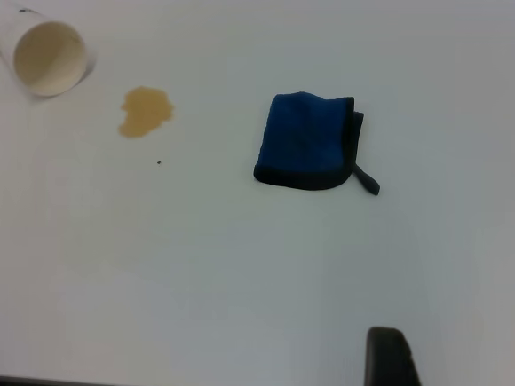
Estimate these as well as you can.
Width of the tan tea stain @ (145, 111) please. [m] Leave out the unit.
0.061
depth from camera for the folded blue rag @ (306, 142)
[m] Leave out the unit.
0.585
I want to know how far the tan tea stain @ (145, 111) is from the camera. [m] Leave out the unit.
0.638
